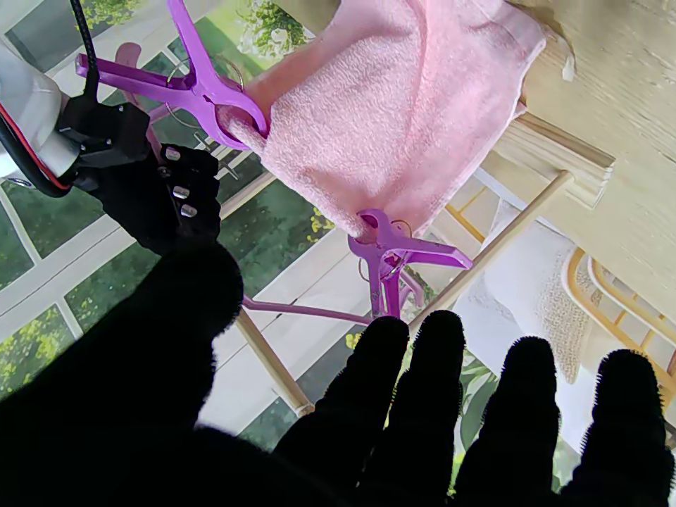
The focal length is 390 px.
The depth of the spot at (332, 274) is 62.2 centimeters.
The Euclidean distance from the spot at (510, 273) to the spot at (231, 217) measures 45.9 centimeters.
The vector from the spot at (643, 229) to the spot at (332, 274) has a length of 41.1 centimeters.
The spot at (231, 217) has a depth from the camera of 66.8 centimeters.
